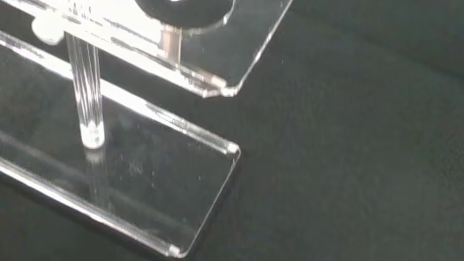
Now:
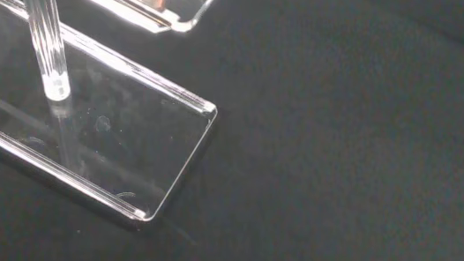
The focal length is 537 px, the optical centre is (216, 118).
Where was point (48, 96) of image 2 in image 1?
[84, 144]
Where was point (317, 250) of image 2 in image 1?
out of view
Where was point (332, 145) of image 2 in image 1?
[348, 180]
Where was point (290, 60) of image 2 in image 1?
[305, 101]
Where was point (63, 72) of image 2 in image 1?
[100, 122]
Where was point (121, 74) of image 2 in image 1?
[150, 121]
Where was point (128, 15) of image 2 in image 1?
[180, 81]
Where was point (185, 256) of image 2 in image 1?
out of view
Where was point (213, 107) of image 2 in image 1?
[237, 147]
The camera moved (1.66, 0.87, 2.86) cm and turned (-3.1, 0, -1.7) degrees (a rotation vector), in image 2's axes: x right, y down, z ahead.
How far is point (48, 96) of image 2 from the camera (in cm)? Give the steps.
In image 1: (84, 144)
Lens distortion: small
Without the rotation = (84, 144) rotated by (3.1, 0, 1.7) degrees = (84, 111)
Parallax in x = 84 - 48 = 36 px
Pixels from centre = 84 - 216 = -132 px
Depth = (focal length · move right - pixels from centre · move ahead) / parallax = (537 · 1.66 - (-132) · 2.86) / 36 = (891.42 - (-377.52)) / 36 = 1268.94 / 36 = 35.2 cm
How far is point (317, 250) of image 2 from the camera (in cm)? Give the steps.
In image 1: out of view, so can't triangulate
Depth by eye ≈ 34.1 cm
